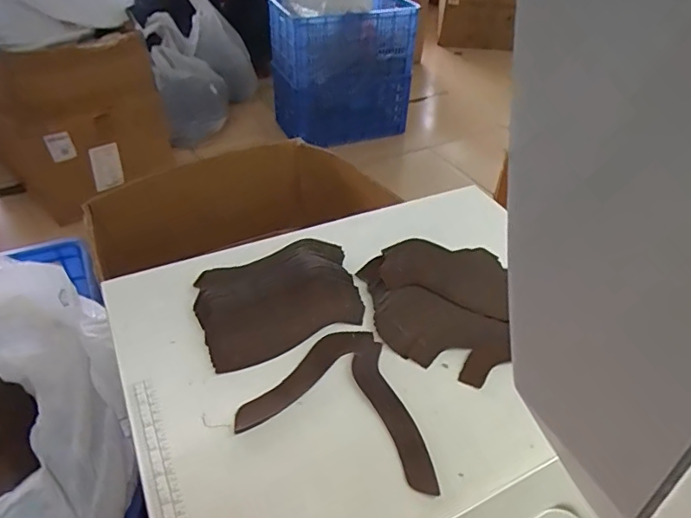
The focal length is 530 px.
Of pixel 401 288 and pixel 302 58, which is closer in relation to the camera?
pixel 401 288

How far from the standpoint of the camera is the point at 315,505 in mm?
422

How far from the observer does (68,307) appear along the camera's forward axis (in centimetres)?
72.7

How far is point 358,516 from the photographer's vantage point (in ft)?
1.368

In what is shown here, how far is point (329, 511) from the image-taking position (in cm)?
41.9

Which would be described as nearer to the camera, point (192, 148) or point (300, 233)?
point (300, 233)

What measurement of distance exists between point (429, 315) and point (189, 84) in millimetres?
2087

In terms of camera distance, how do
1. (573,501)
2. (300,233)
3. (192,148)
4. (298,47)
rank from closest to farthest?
(573,501), (300,233), (298,47), (192,148)

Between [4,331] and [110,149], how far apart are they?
4.160 feet

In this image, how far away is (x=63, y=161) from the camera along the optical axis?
1810mm

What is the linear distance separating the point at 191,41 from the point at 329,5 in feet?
2.261

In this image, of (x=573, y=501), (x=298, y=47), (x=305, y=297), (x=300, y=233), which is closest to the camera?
(x=573, y=501)

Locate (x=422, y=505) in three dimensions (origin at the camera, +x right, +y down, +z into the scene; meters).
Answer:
(0.061, 0.197, 0.423)

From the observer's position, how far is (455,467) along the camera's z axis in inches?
17.82

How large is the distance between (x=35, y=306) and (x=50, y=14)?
51.80 inches

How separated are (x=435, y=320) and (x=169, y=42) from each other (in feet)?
7.487

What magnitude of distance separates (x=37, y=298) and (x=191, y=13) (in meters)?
1.986

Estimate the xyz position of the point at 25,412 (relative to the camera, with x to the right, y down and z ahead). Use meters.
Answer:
(-0.381, 0.183, 0.632)

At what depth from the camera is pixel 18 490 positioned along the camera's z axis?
0.521 metres

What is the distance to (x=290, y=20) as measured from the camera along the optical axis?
215.9cm

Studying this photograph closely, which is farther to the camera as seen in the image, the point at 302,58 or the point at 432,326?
the point at 302,58

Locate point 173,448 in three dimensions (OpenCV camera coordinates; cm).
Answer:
(-14.8, 16.3, 45.8)

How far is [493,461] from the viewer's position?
1.516 feet
